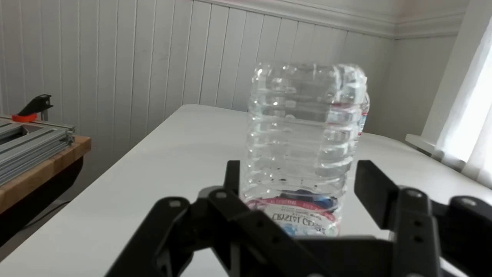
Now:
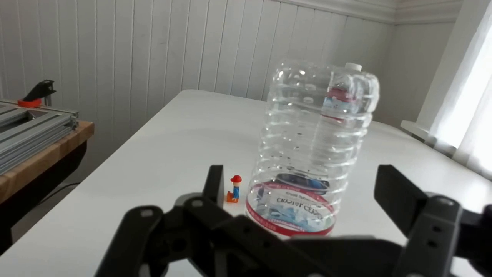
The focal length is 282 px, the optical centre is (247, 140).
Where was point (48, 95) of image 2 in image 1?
[45, 110]
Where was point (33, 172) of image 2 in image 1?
[24, 189]
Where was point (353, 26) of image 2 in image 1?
[353, 41]
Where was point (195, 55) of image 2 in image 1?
[196, 71]
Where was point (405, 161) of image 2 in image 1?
[410, 176]
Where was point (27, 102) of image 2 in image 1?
[22, 116]
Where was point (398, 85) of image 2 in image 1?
[401, 99]
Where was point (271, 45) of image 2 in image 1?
[272, 60]
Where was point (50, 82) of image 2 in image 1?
[48, 96]
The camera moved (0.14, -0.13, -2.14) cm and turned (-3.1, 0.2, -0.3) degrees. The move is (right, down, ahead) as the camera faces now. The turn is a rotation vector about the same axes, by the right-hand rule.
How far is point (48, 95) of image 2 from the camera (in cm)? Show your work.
Same point in image 1: (45, 110)
Lens distortion: small
Corrected for the turn = (45, 110) rotated by (3.1, -0.2, 0.3) degrees = (42, 93)
Disparity in x = 42 - 48 = -6 px, too small to triangulate
Depth by eye ≈ 63.1 cm
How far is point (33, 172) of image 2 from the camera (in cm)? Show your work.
Same point in image 1: (24, 189)
Lens distortion: small
Corrected for the turn = (24, 189) rotated by (3.1, -0.2, 0.3) degrees = (24, 172)
Disparity in x = 24 - 33 = -9 px, too small to triangulate
Depth by eye ≈ 45.4 cm
